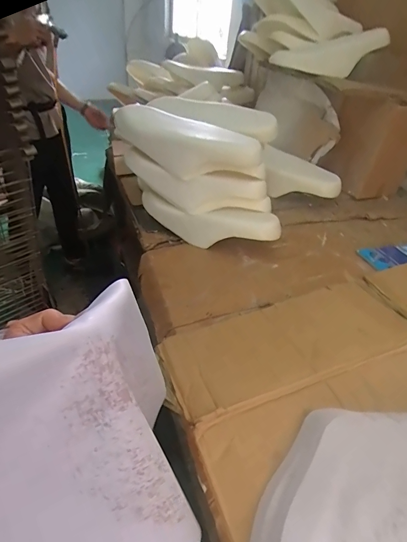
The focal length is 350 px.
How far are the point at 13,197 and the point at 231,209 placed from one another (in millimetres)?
635

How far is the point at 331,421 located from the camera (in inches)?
23.94

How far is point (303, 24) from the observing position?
1555 millimetres

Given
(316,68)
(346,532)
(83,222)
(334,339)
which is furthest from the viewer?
(83,222)

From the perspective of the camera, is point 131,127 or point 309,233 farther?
point 309,233

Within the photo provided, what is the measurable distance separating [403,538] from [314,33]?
1835 millimetres

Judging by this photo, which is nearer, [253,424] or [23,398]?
[23,398]

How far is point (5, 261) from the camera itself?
1.080 m

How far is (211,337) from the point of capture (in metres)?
0.797

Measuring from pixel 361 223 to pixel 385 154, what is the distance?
0.998 feet

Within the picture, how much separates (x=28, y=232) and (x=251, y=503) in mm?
934

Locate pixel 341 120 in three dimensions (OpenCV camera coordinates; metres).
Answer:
(0.557, -0.606, 1.400)

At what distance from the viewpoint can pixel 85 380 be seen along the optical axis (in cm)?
29.0

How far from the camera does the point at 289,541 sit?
46.9 cm

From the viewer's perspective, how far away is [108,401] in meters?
0.308

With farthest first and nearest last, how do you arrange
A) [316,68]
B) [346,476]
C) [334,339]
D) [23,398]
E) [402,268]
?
[316,68] → [402,268] → [334,339] → [346,476] → [23,398]

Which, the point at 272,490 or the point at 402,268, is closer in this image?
the point at 272,490

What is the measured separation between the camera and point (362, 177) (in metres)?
1.401

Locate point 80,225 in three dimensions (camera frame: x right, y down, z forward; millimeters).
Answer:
(-812, -297, 2291)

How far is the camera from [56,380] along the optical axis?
275 millimetres

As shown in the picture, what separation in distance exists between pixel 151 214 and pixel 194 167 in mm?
210

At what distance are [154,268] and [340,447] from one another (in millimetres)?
649

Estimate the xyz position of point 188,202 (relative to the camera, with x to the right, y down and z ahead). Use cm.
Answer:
(-4.8, -21.9, 111.6)
